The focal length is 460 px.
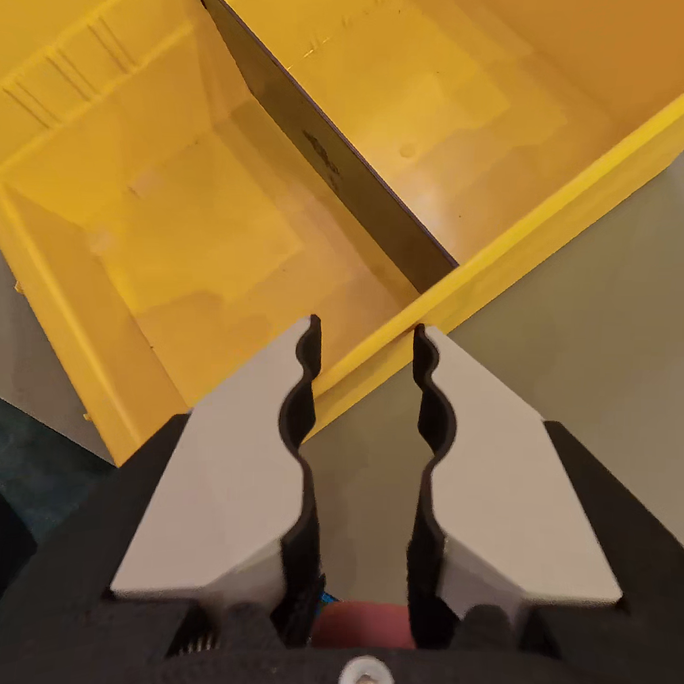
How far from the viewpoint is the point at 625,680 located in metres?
0.05

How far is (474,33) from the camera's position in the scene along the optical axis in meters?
0.26

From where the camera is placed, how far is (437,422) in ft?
0.33

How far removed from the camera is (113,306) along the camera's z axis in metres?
0.25

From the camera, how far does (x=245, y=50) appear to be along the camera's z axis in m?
0.22

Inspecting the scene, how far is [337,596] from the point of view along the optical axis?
203 millimetres

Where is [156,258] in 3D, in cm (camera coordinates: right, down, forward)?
(-10.1, -4.4, 26.5)

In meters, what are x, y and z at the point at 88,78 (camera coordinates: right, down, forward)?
(-0.117, -0.122, 0.232)

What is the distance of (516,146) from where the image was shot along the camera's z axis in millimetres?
238

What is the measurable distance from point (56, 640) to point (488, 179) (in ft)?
0.79

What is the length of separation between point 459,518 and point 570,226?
0.485 ft

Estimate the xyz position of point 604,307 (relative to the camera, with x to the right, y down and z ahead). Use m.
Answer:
(0.123, -0.015, 0.211)

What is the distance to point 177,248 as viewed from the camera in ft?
0.86

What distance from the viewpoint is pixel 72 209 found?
0.27 meters
